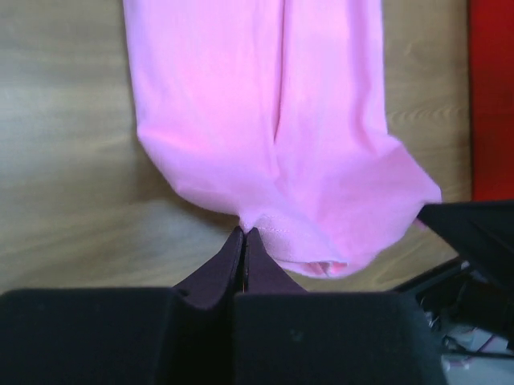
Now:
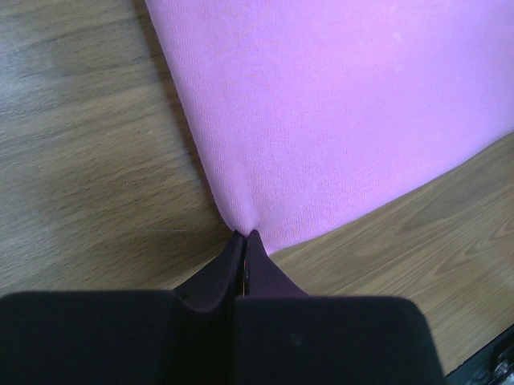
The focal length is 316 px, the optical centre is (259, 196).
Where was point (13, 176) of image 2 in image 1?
out of view
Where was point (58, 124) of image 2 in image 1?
out of view
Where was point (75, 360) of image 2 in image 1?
on the gripper
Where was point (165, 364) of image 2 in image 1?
on the gripper
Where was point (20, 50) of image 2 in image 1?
out of view
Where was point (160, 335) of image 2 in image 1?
on the gripper
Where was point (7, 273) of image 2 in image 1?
out of view
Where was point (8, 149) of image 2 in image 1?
out of view
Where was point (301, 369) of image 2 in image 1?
on the gripper
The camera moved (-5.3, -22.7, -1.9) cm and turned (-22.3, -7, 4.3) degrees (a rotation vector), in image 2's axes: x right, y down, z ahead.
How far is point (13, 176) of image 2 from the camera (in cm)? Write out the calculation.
In image 1: out of view, so can't triangulate
Estimated depth ≈ 10.3 cm
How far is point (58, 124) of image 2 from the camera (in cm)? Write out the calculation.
In image 1: out of view, so can't triangulate
Estimated depth ≈ 10.3 cm
